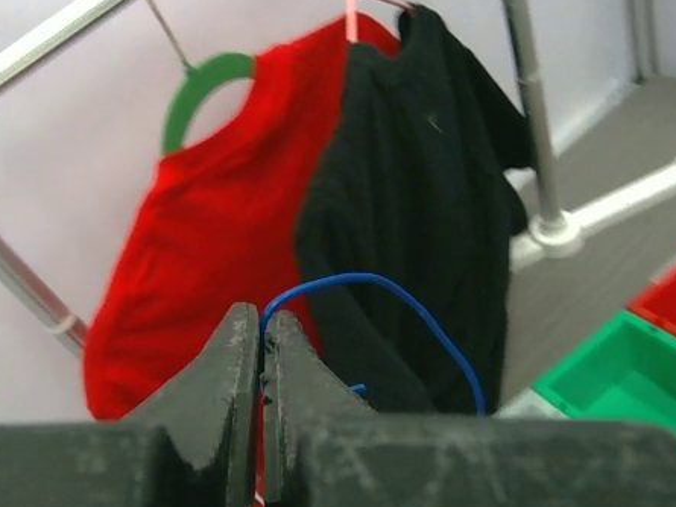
Point 195,43 has a depth from the camera of 0.634 meters.
Between point 107,340 and point 581,46, the one closer to the camera is point 107,340.
Point 612,73 is at a depth of 1.012 meters.
Point 342,152 appears at a camera distance of 0.395 meters.
Measured from the camera, point 49,310 is 0.437 meters away.
In this image, the depth of point 35,131 is roughly 0.582 meters.
